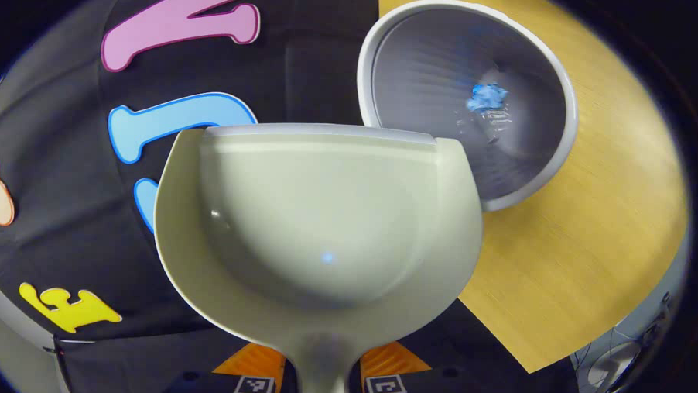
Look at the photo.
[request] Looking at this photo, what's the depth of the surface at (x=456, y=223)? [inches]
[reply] 5.6 inches
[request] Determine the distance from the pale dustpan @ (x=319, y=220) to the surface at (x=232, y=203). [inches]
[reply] 2.2 inches
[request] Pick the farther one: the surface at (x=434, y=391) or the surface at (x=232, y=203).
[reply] the surface at (x=232, y=203)
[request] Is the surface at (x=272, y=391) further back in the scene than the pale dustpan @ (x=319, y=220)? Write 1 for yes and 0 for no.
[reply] 0
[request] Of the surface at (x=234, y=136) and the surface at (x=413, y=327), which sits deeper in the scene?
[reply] the surface at (x=234, y=136)
